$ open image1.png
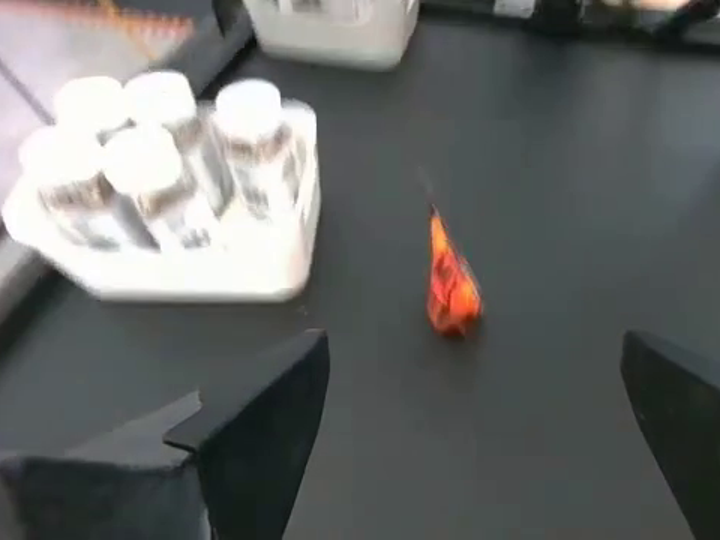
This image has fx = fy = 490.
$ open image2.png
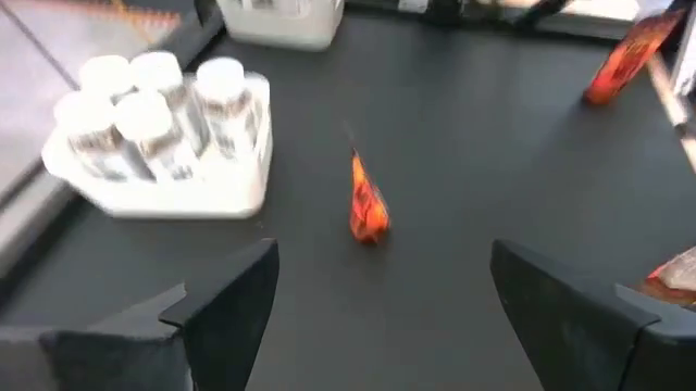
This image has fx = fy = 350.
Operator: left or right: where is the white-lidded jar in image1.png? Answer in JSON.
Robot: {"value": "left"}
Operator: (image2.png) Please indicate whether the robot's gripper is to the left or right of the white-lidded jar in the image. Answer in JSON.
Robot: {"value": "right"}
